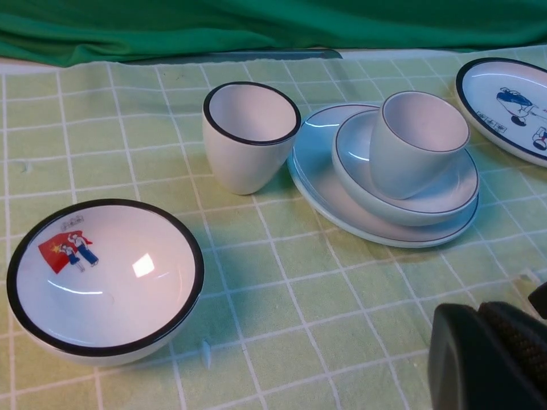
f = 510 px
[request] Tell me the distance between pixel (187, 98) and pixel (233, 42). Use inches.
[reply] Approx. 4.2 in.
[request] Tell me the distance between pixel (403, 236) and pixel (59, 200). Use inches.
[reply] Approx. 11.1 in.
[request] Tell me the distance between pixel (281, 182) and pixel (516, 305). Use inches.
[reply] Approx. 8.8 in.
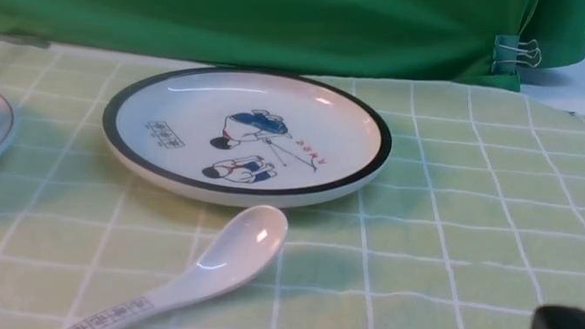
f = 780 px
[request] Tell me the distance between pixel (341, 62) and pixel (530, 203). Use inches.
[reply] Approx. 8.9 in.
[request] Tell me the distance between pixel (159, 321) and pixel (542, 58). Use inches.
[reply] Approx. 16.7 in.
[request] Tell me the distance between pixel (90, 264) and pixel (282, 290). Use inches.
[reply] Approx. 3.9 in.
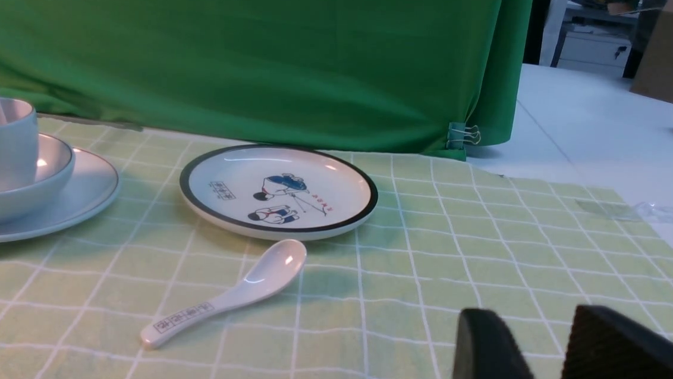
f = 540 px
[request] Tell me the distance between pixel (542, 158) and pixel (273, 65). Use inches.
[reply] Approx. 13.9 in.
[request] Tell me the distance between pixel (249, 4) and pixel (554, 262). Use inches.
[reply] Approx. 16.0 in.
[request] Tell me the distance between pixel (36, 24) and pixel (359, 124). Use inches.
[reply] Approx. 15.1 in.
